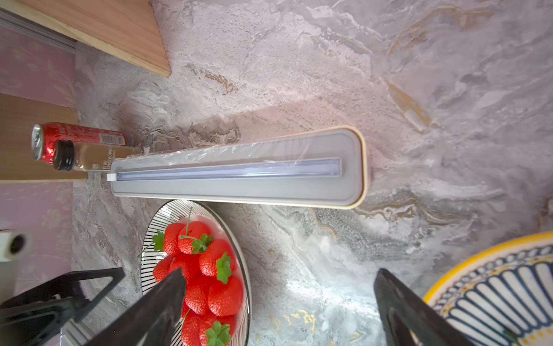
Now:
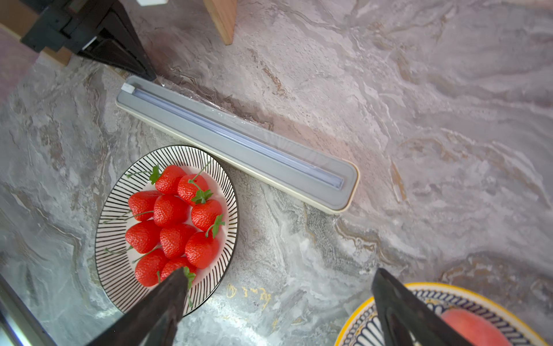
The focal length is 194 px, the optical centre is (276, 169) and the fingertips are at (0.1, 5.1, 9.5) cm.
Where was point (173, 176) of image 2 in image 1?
[172, 235]
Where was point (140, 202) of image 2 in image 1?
[160, 273]
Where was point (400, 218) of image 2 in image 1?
[434, 152]
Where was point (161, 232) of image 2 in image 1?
[185, 294]
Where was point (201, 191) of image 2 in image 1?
[197, 240]
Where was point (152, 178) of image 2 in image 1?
[159, 246]
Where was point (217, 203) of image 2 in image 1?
[218, 243]
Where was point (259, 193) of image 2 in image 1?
[257, 209]
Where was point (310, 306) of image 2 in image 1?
[363, 314]
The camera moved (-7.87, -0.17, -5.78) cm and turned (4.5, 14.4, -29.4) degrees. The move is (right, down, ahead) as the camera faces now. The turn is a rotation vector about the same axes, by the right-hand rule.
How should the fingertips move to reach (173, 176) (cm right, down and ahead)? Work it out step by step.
In image 1: (172, 235)
Lens distortion: small
Without the rotation = (172, 235) rotated by (-4.5, -14.4, 29.4) degrees = (66, 179)
Shift in x = 66 - 173 = -107 px
Pixels from centre = 66 - 276 = -210 px
Depth = (focal length × move right - pixels from centre × move ahead) / shift = (194 × (-7.87) - (-210) × (-5.78)) / (-107) = (-1526.78 - 1213.8) / (-107) = -2740.58 / (-107) = 25.6 cm
Right of the camera = (x - centre x) × depth / focal length = (173 - 276) × 25.6 / 194 = -13.6 cm
Down from the camera = (y - centre y) × depth / focal length = (176 - 169) × 25.6 / 194 = 0.9 cm
Offset = (right, down, depth) - fingertips = (-13.6, 0.9, 25.6) - (0.1, 5.1, 9.5) = (-13.7, -4.2, 16.1) cm
Between the fingers? no
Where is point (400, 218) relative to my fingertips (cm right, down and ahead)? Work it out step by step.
In image 1: (434, 152)
Lens distortion: small
Without the rotation = (434, 152) rotated by (-4.5, -14.4, 29.4) degrees = (355, 226)
Shift in x = 355 - 400 = -45 px
Pixels from centre = 355 - 276 = 79 px
Depth = (focal length × move right - pixels from centre × move ahead) / shift = (194 × (-7.87) - 79 × (-5.78)) / (-45) = (-1526.78 - (-456.62)) / (-45) = -1070.16 / (-45) = 23.8 cm
Right of the camera ≈ 15.2 cm
Down from the camera ≈ 5.5 cm
Offset = (right, down, depth) - fingertips = (15.2, 5.5, 23.8) - (0.1, 5.1, 9.5) = (15.1, 0.4, 14.3) cm
Between the fingers? no
